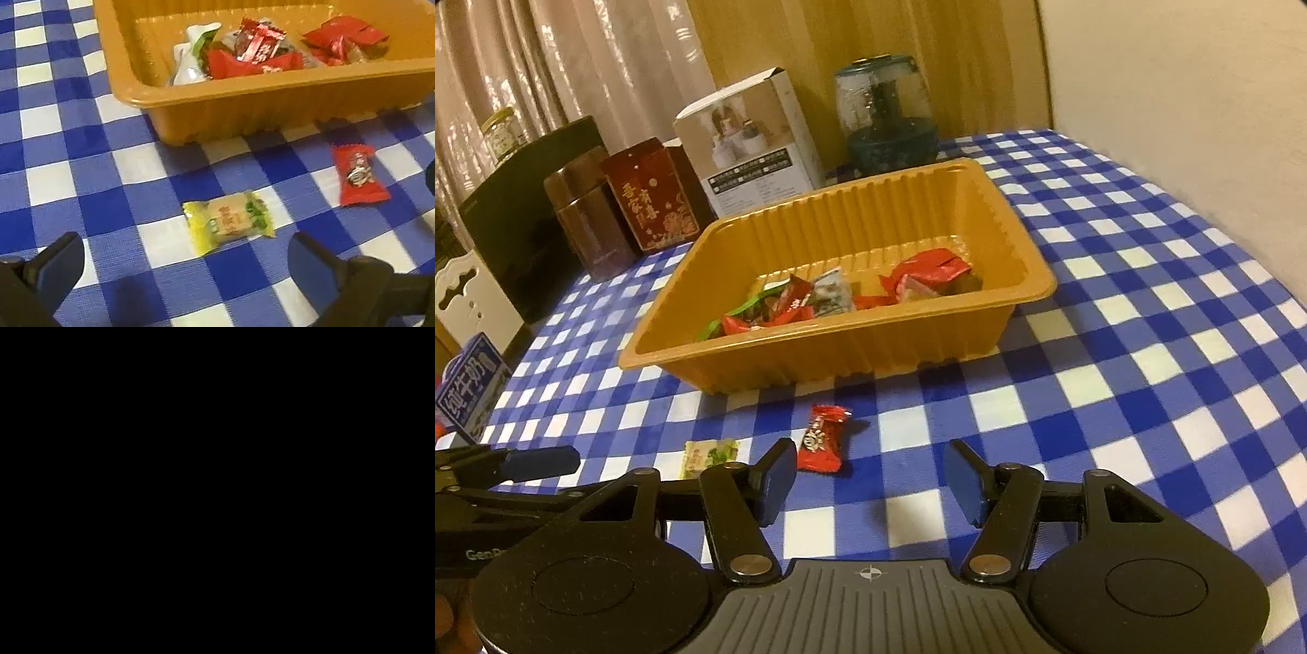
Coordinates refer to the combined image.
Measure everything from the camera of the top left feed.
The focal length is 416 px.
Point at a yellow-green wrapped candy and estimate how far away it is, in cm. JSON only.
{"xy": [230, 222], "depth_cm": 21.2}
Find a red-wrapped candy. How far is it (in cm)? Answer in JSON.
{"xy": [358, 174], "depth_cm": 23.5}
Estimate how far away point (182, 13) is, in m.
0.366
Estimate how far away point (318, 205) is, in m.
0.230
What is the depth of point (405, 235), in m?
0.215
